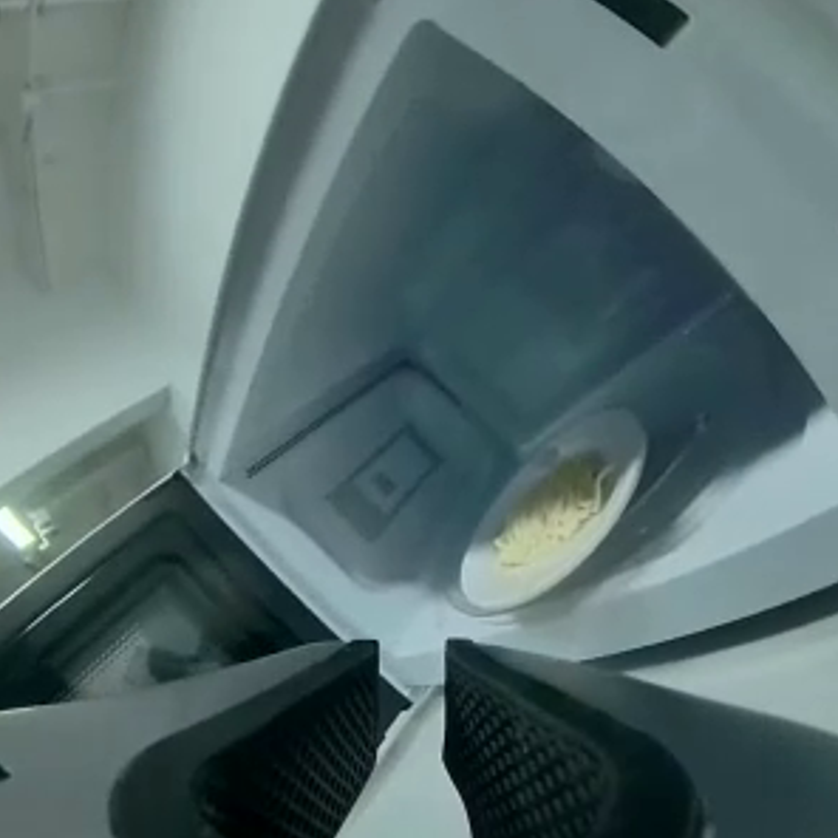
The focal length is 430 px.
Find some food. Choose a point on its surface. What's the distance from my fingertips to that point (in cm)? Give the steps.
Where the fingertips would meet: pixel (375, 637), depth ≈ 10.7 cm
Food: pixel (553, 513), depth ≈ 20.2 cm
Forward = object depth - fingertip depth = 20.2 - 10.7 = 9.5 cm
Right of the fingertips ≈ 8.1 cm
Down from the fingertips ≈ -1.5 cm
Straight-line distance = √(forward² + right² + down²) = √(9.5² + 8.1² + (-1.5)²) = 12.6 cm
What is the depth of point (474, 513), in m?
0.40
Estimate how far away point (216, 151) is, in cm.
140.1
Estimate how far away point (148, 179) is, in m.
1.70
